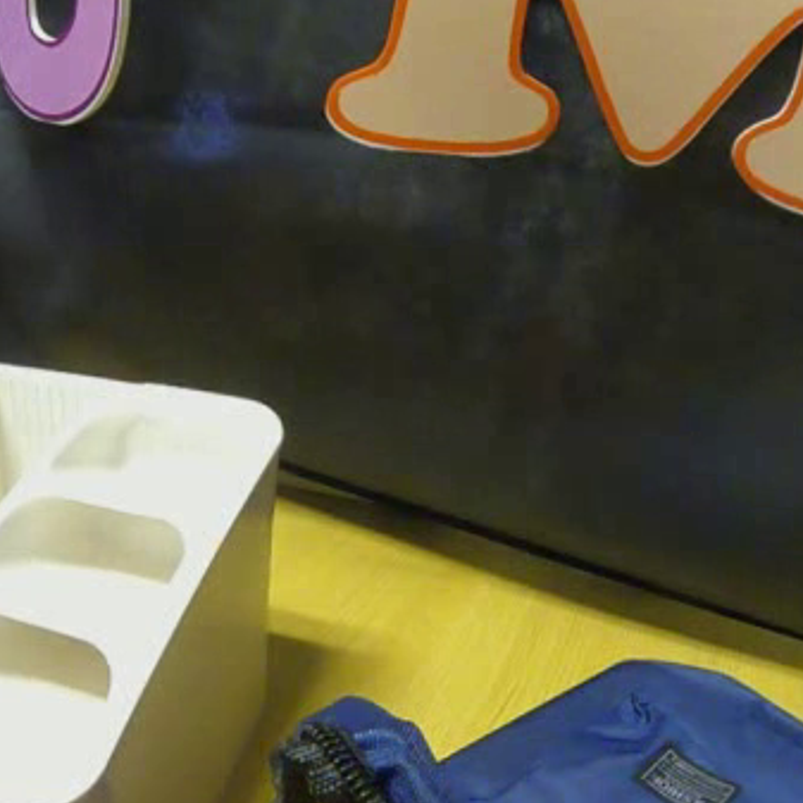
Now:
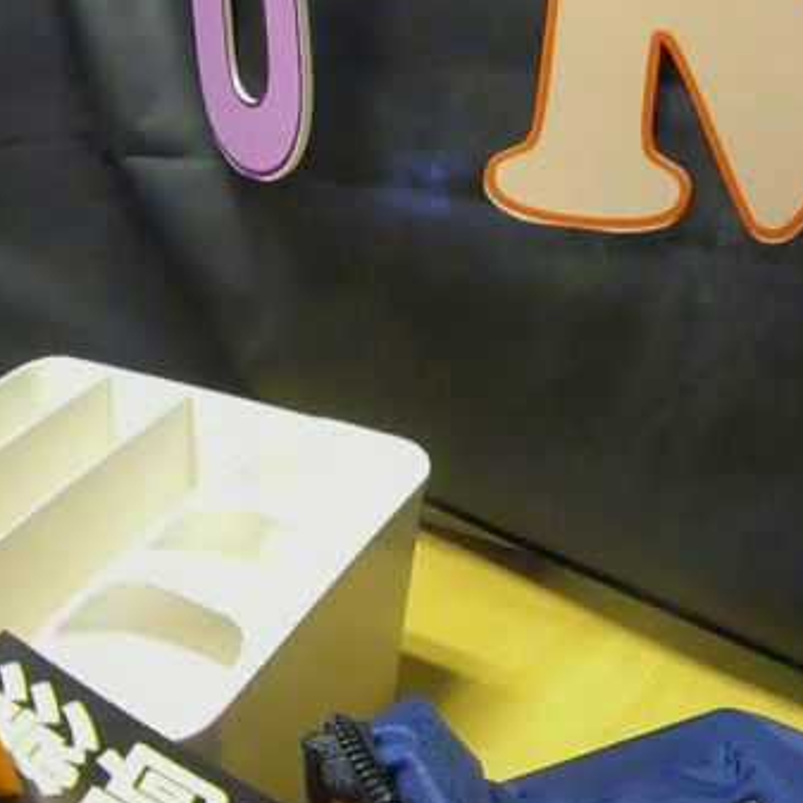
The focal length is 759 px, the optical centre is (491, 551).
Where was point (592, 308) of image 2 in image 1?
[437, 240]
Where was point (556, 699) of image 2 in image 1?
[436, 661]
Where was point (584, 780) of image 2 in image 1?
[503, 755]
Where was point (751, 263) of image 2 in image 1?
[621, 187]
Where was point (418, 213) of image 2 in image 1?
[242, 147]
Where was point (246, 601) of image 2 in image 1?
[97, 617]
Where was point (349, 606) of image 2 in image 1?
[219, 596]
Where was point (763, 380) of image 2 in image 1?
[630, 309]
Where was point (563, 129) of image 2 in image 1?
[419, 49]
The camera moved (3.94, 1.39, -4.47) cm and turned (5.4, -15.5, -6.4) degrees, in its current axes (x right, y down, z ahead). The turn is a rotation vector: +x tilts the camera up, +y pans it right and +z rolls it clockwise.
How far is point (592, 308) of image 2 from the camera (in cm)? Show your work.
Same point in image 1: (437, 240)
Lens distortion: too large to triangulate
Depth by eye ≈ 48.0 cm
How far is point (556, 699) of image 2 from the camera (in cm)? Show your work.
Same point in image 1: (436, 661)
Lens distortion: too large to triangulate
Depth by eye ≈ 53.0 cm
